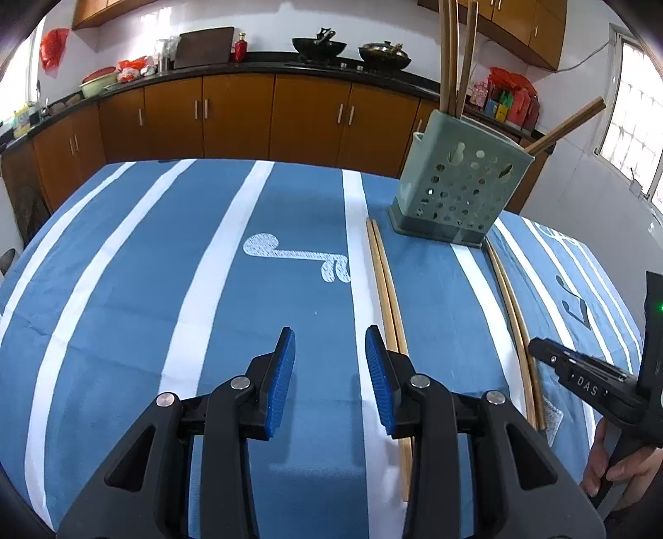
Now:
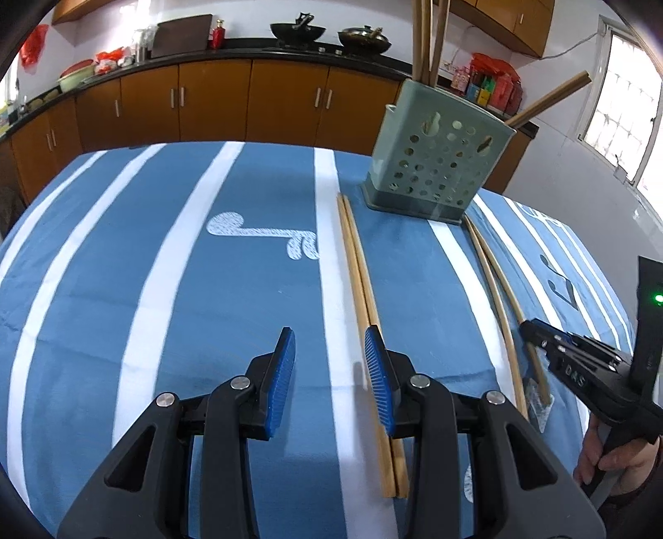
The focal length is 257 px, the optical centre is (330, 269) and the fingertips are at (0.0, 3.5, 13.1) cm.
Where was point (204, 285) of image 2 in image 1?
[242, 304]
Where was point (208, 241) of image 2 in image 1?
[245, 261]
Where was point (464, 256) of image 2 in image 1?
[484, 278]
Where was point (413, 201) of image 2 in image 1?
[437, 226]
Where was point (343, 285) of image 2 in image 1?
[374, 308]
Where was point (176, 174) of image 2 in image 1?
[209, 191]
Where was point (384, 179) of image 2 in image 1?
[411, 205]
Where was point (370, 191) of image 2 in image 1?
[397, 216]
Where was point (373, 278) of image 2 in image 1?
[400, 302]
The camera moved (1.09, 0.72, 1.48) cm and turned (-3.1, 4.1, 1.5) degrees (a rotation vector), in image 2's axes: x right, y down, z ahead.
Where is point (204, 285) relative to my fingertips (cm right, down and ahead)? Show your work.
Same point in image 1: (242, 304)
Lens distortion: too large to triangulate
Depth by eye: about 16.7 cm
Right of the camera: about -9.0 cm
Down from the camera: about 1.1 cm
From the fingertips = (right, down, depth) - fingertips = (-9.0, 1.1, 16.7) - (0.0, 3.5, 13.1) = (-9.0, -2.4, 3.6) cm
Between the fingers? no
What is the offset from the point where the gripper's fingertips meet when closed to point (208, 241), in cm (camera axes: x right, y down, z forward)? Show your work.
Same point in image 1: (245, 261)
Lens distortion: too large to triangulate
Depth by eye: about 19.6 cm
Right of the camera: about -10.2 cm
Down from the camera: about -2.4 cm
From the fingertips = (right, down, depth) - fingertips = (-10.2, -2.4, 19.6) - (0.0, 3.5, 13.1) = (-10.2, -5.9, 6.5) cm
Between the fingers? no
